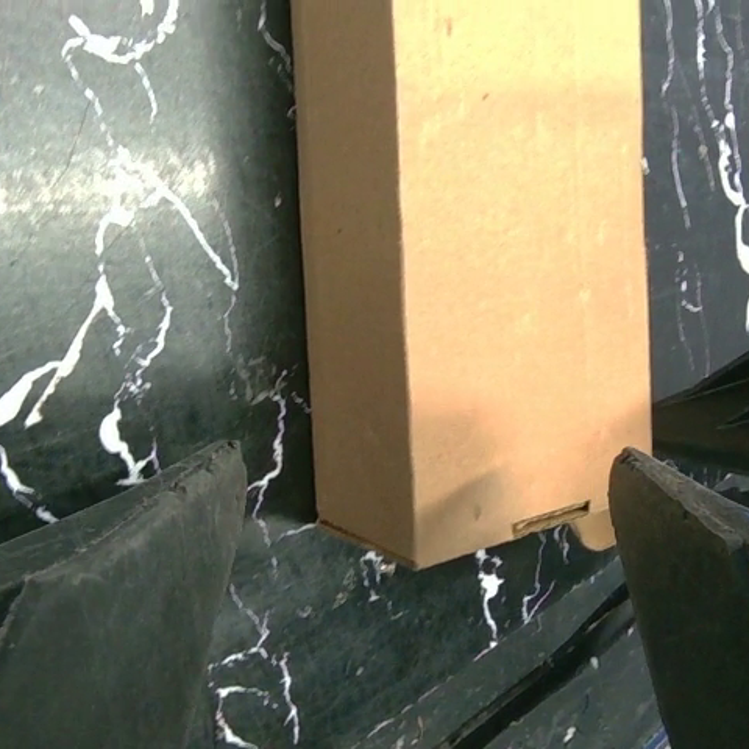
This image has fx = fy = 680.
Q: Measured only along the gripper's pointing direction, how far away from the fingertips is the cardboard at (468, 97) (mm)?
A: ~69 millimetres
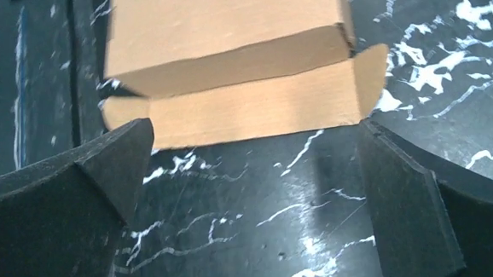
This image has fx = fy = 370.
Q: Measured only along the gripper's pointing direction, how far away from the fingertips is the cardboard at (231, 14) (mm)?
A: ~118 millimetres
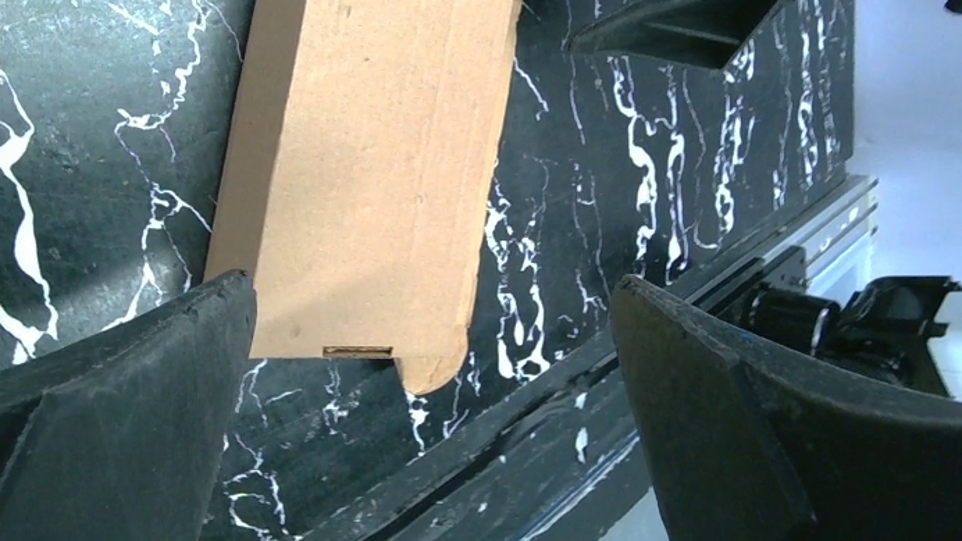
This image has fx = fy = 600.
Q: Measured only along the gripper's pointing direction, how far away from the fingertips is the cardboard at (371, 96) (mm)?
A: ~91 millimetres
